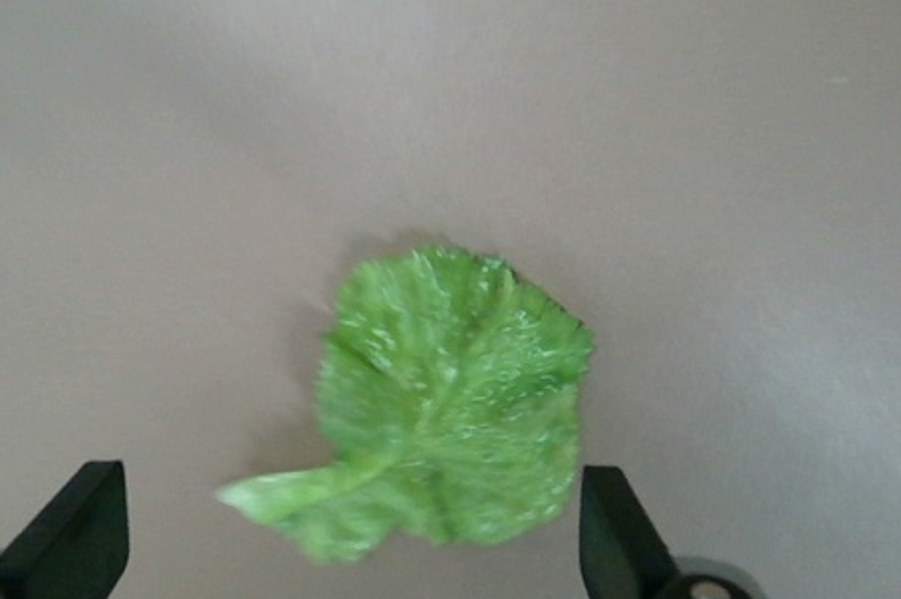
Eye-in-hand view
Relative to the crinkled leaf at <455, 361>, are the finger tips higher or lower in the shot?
The finger tips are lower in the shot.
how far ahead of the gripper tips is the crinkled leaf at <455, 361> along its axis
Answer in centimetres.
Approximately 16 centimetres.
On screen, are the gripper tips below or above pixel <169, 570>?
In the picture, the gripper tips are above pixel <169, 570>.
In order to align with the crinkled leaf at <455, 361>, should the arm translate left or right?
Right, that's it.
